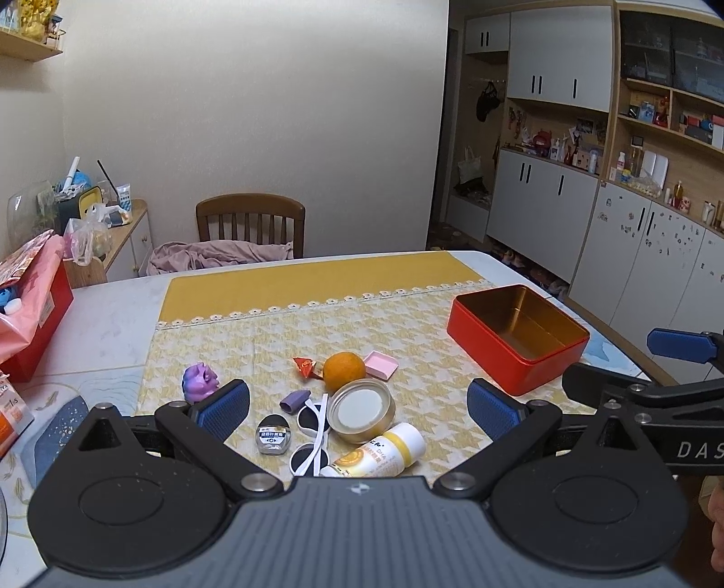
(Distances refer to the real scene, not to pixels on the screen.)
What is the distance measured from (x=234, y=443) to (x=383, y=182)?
132.8 cm

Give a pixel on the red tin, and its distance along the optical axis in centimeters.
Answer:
(507, 357), 42.6 centimeters

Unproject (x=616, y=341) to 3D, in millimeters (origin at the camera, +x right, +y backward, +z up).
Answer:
(1698, -1756, -266)

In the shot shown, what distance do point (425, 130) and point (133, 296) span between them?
1.347m

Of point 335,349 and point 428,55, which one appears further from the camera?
point 428,55

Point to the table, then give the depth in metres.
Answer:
[108, 316], 0.520 metres

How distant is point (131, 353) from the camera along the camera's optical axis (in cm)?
44.7

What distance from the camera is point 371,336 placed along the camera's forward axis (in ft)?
1.756

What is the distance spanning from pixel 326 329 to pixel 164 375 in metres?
0.263

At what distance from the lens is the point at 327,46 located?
105.3 centimetres

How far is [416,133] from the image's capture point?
1.381 m

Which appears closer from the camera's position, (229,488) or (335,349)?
(229,488)

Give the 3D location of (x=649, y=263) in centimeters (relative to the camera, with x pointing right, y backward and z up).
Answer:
(173.4, -146.5, 22.8)

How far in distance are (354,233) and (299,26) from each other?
0.952m

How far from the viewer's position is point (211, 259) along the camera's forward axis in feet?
3.583

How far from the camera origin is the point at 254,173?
121.9 centimetres

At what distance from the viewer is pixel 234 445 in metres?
0.337

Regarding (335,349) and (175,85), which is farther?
(175,85)

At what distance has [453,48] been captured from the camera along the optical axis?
8.243 feet
